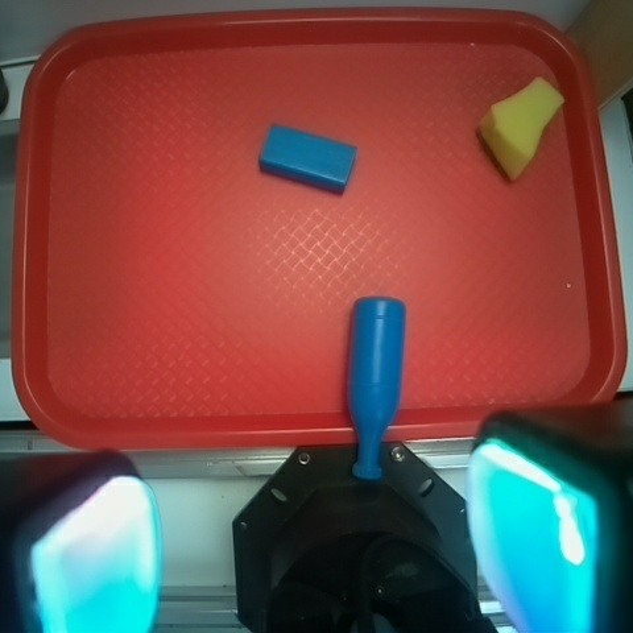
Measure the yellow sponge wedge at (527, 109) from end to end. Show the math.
Real size ≈ 6.4 cm
Endpoints: (493, 158), (547, 82)
Size in pixels = sqrt((547 - 493)^2 + (158 - 82)^2) = 93 px
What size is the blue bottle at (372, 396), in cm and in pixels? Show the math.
Real size ≈ 11.0 cm
Endpoints: (366, 479), (381, 297)
Size in pixels = sqrt((381 - 366)^2 + (479 - 297)^2) = 183 px
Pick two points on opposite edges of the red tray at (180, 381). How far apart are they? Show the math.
Real size ≈ 40.6 cm
Endpoints: (15, 237), (612, 219)
Size in pixels = sqrt((612 - 15)^2 + (237 - 219)^2) = 597 px
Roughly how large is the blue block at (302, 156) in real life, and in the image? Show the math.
Real size ≈ 6.2 cm
Endpoints: (262, 145), (351, 171)
Size in pixels = sqrt((351 - 262)^2 + (171 - 145)^2) = 93 px
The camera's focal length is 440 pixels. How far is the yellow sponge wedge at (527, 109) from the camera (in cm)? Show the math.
Depth = focal length * real size / size in pixels = 440 * 6.4 / 93 = 30.3 cm
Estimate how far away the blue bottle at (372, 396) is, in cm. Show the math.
Depth = focal length * real size / size in pixels = 440 * 11.0 / 183 = 26.4 cm
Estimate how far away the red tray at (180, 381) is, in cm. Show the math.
Depth = focal length * real size / size in pixels = 440 * 40.6 / 597 = 29.9 cm
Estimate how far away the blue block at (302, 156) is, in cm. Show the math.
Depth = focal length * real size / size in pixels = 440 * 6.2 / 93 = 29.3 cm
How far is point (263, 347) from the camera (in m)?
0.289
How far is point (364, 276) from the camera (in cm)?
29.4
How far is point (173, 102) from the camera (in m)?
0.302
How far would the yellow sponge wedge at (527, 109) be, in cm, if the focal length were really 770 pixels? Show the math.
Depth = focal length * real size / size in pixels = 770 * 6.4 / 93 = 53.0 cm
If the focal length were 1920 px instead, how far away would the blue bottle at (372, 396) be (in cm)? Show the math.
Depth = focal length * real size / size in pixels = 1920 * 11.0 / 183 = 115.4 cm
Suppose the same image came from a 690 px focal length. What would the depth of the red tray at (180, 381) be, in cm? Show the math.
Depth = focal length * real size / size in pixels = 690 * 40.6 / 597 = 46.9 cm
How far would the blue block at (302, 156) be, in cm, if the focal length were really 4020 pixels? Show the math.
Depth = focal length * real size / size in pixels = 4020 * 6.2 / 93 = 268.0 cm
